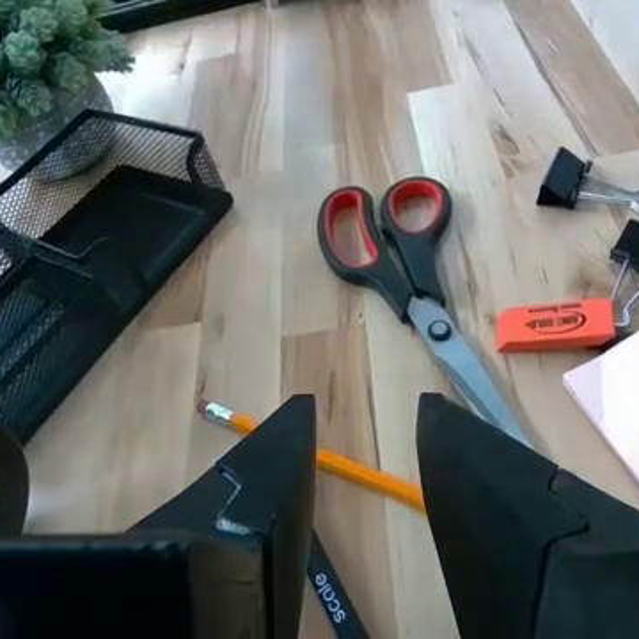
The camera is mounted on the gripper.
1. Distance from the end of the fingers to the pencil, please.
13.2 centimetres.
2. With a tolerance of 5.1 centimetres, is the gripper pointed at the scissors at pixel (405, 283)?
Yes.
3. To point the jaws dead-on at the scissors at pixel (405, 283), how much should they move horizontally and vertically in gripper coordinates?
Right 2.9 centimetres, down 2.2 centimetres.
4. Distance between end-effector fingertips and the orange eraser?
16.9 centimetres.
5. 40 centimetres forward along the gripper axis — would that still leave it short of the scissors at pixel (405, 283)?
No.
